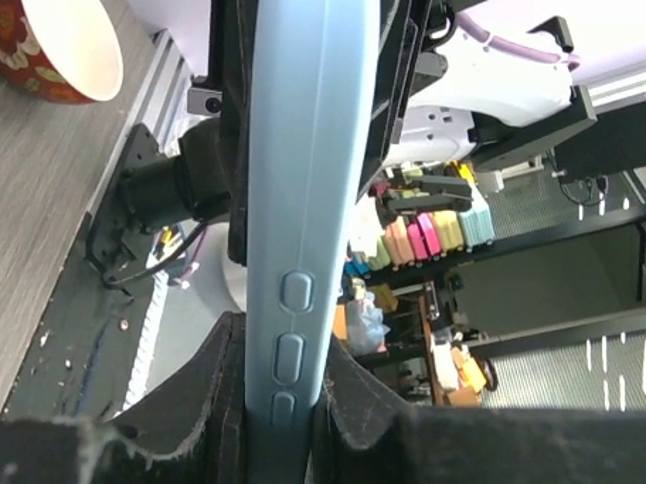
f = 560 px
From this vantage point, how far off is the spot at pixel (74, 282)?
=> 435 mm
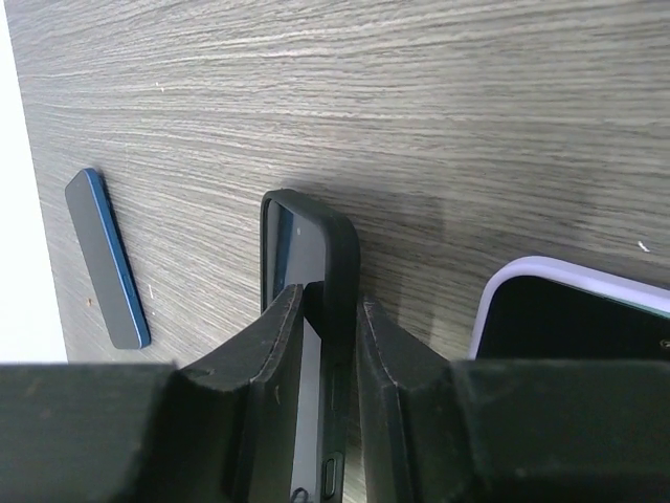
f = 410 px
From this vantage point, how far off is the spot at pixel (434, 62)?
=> 128 mm
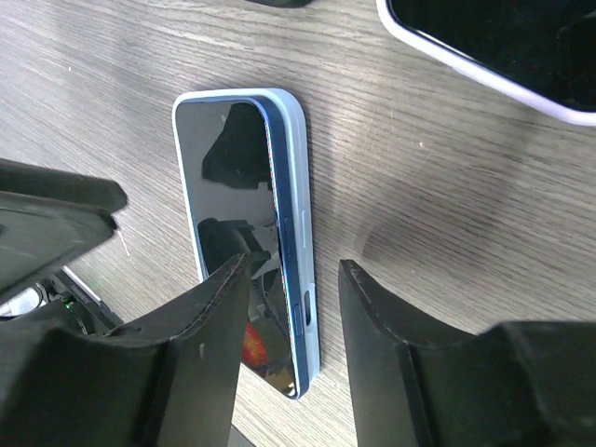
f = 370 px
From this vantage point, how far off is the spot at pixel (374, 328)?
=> 83 mm
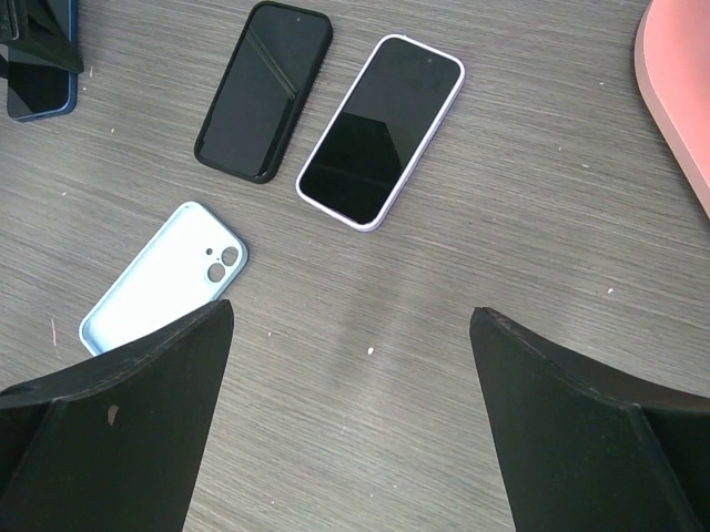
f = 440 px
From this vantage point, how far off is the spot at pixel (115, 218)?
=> 378 mm
